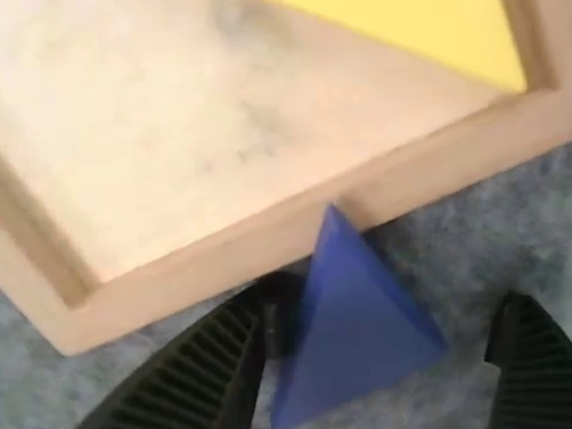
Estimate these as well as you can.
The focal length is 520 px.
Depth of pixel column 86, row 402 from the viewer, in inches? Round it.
About 6 inches
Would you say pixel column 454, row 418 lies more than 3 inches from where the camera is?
Yes
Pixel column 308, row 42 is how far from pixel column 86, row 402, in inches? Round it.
About 4 inches
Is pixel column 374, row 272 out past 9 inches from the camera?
No
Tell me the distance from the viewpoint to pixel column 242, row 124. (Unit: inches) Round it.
About 4 inches
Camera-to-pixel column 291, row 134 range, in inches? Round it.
About 4 inches
